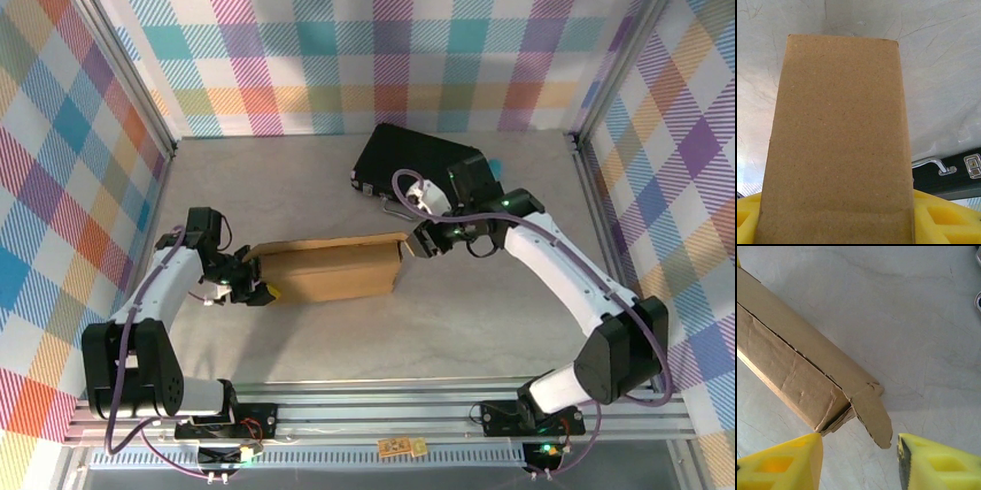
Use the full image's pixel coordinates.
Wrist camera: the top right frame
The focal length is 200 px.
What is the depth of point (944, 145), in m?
0.33
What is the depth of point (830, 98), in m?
0.08
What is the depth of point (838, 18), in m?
0.12
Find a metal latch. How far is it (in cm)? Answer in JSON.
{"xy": [974, 166], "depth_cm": 34.6}
